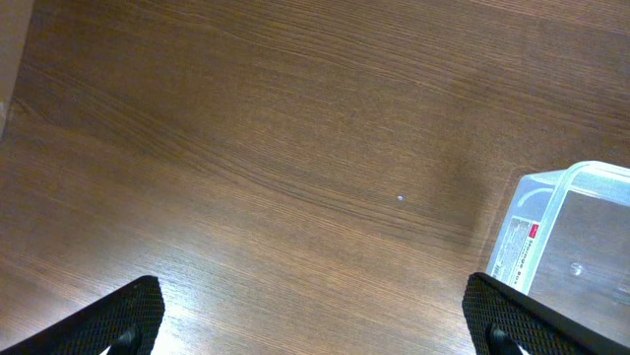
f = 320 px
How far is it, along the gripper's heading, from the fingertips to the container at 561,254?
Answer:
About 0.200 m, forward only.
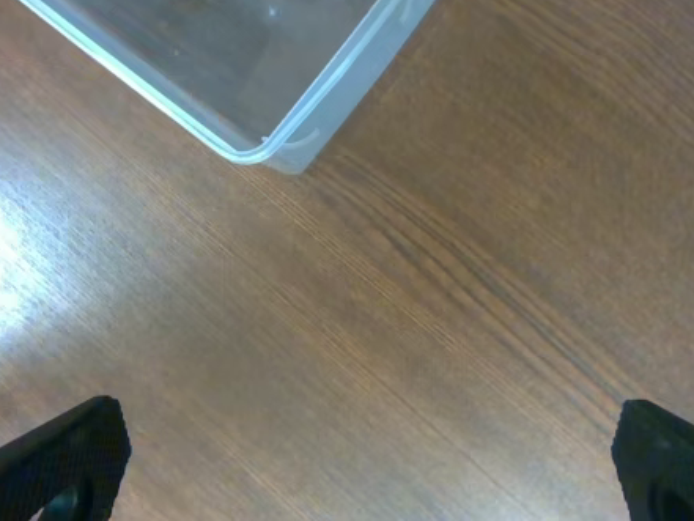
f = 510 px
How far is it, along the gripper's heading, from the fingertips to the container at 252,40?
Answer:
About 0.306 m, forward only.
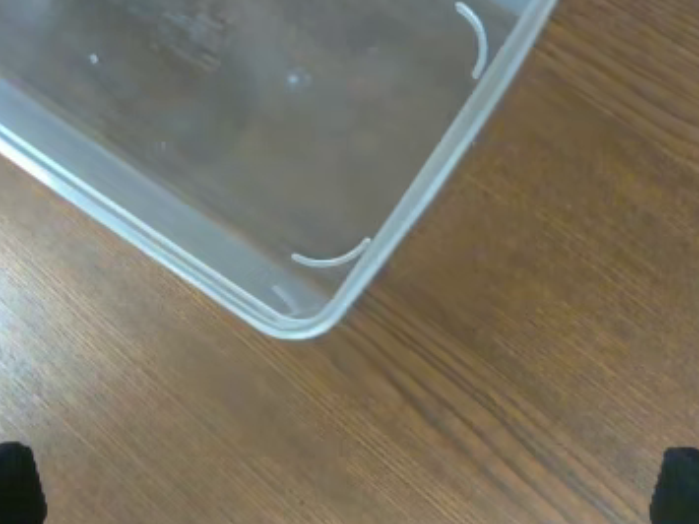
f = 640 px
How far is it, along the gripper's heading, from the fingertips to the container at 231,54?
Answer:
About 0.267 m, forward only.
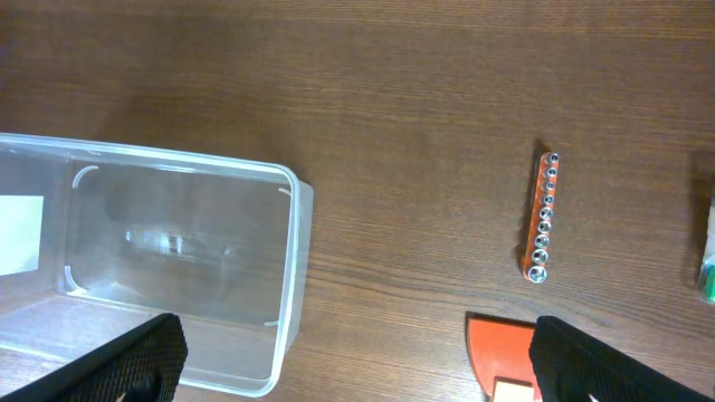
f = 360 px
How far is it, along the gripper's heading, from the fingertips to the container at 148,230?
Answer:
About 0.278 m, forward only.
